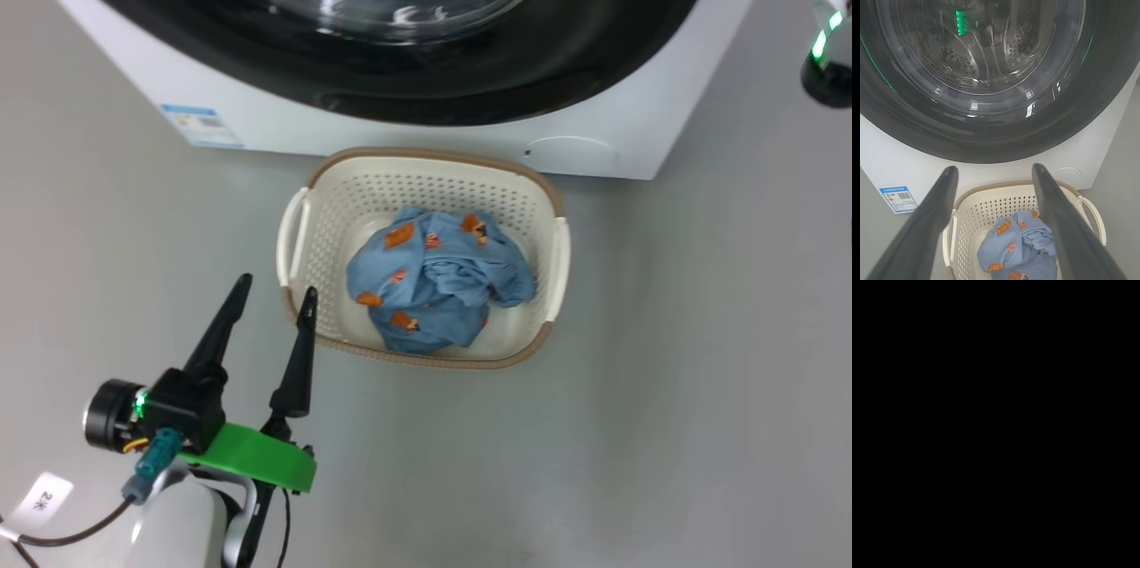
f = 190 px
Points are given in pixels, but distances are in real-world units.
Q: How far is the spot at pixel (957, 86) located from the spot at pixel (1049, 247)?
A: Best guess: 0.341 m.
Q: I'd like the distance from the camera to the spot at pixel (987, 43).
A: I'd estimate 0.322 m.
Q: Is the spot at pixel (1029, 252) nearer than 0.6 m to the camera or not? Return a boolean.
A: true
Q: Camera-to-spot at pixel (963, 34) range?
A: Roughly 0.309 m from the viewpoint.
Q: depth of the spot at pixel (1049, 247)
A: It's about 0.355 m away.
